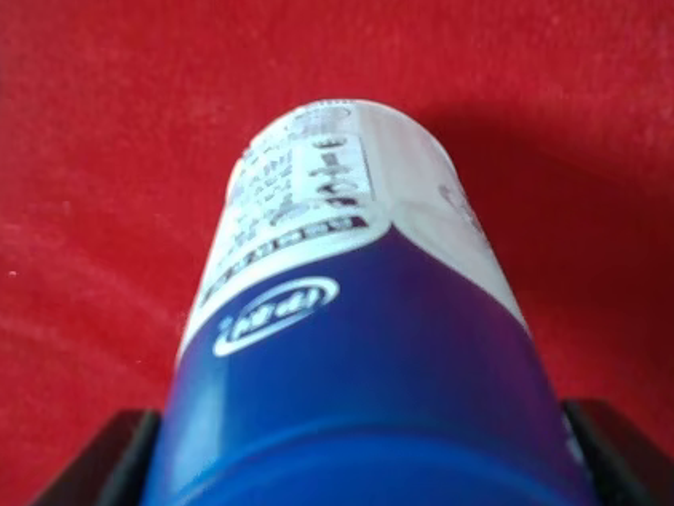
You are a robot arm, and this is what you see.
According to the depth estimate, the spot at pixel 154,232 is 26.7 centimeters from the camera.
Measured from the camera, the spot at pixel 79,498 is 9.0 centimeters away.
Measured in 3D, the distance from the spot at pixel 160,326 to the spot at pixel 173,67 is 7.3 centimeters.
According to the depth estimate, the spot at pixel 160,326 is 27.4 centimeters from the camera.
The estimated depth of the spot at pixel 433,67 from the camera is 25.4 centimeters.
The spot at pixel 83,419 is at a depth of 28.3 centimeters.
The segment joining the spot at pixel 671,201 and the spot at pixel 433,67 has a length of 7.3 centimeters.
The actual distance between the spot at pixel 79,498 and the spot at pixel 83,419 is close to 20.1 centimeters.
